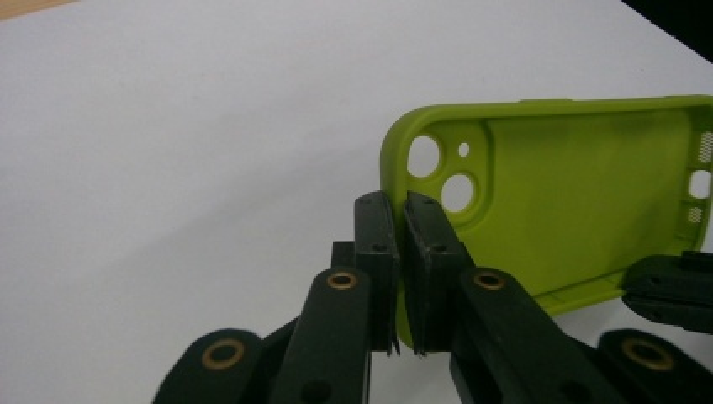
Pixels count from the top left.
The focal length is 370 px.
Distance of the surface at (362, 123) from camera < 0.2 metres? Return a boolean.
false

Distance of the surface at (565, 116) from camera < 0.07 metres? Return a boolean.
false

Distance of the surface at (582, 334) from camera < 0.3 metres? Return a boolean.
true

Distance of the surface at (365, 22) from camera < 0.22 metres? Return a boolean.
false

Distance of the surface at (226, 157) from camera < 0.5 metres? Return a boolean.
true

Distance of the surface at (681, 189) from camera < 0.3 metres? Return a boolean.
true

